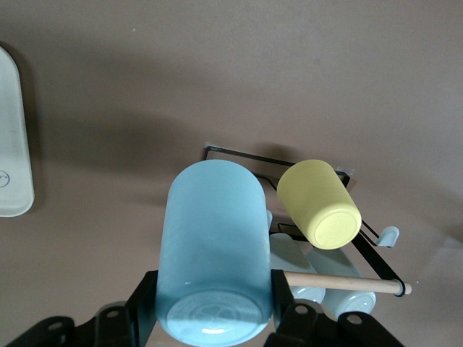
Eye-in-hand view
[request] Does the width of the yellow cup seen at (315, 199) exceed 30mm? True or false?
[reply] true
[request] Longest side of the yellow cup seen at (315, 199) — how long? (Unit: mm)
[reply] 98
